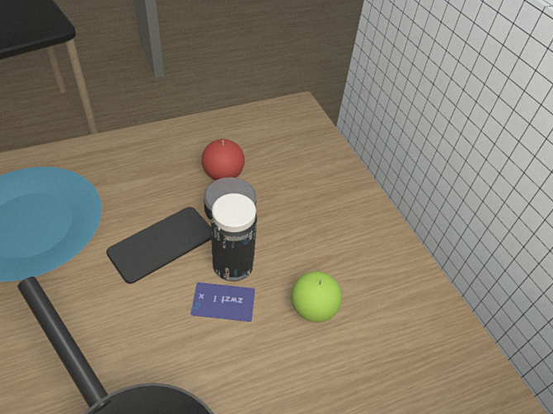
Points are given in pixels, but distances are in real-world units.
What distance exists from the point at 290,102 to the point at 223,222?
0.466 m

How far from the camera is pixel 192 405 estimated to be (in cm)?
52.1

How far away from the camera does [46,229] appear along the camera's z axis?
737mm

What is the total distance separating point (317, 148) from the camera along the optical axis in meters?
0.913

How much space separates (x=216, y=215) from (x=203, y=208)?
0.604 ft

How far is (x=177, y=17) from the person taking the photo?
244.2 cm

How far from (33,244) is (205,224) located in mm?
262

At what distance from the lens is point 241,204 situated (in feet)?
2.070

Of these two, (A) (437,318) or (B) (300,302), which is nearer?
(B) (300,302)

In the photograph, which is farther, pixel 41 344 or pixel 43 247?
pixel 43 247

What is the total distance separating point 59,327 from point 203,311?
20.3 centimetres

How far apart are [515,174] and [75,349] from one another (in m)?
0.617

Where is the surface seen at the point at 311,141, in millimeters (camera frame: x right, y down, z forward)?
(65, -124, 924)

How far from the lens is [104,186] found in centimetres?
81.0

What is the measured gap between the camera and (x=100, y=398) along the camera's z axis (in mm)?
493

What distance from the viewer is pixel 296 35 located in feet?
7.881

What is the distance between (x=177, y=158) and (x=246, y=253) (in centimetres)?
29.2

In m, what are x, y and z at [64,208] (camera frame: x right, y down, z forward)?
(-0.343, 0.003, 0.766)

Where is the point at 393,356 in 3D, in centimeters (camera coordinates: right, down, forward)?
(15.5, 19.9, 65.3)

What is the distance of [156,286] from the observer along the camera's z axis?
2.268 ft
